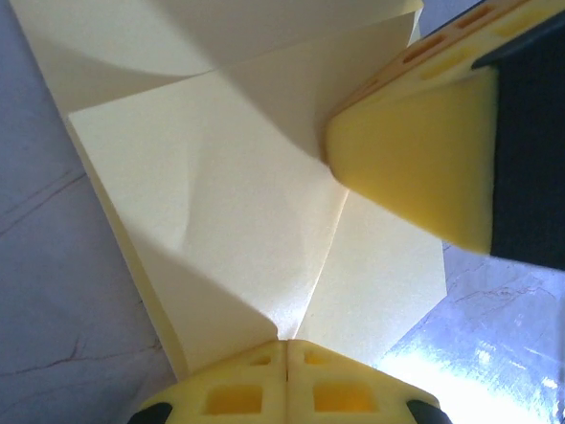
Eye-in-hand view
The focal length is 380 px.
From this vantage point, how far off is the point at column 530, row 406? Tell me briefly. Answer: Roughly 21.3 centimeters.
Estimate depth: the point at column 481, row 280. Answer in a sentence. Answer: The point at column 481, row 280 sits about 15.2 centimeters away.
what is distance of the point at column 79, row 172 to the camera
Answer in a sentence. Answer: That's 6.2 centimeters.
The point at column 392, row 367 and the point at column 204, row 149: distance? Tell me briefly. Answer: 9.7 centimeters or so.
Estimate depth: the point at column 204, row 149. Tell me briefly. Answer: 7.3 centimeters from the camera.
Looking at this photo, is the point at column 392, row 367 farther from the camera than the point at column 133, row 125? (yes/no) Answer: Yes.
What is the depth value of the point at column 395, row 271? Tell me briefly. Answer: Close to 11.7 centimeters.
